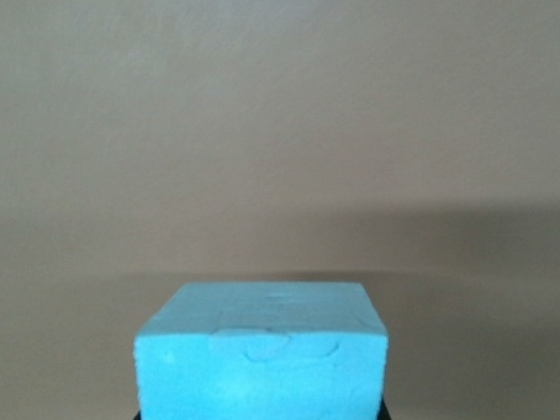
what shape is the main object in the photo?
boxy, like a block

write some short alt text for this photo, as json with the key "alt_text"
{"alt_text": "a light blue block at the bottom of the view, in front of a plain brownish-grey surface"}

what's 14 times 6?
14 times 6 is 84.

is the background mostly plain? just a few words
yes, mostly plain

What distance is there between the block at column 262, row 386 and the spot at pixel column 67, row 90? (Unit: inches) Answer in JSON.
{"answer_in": 7.1}

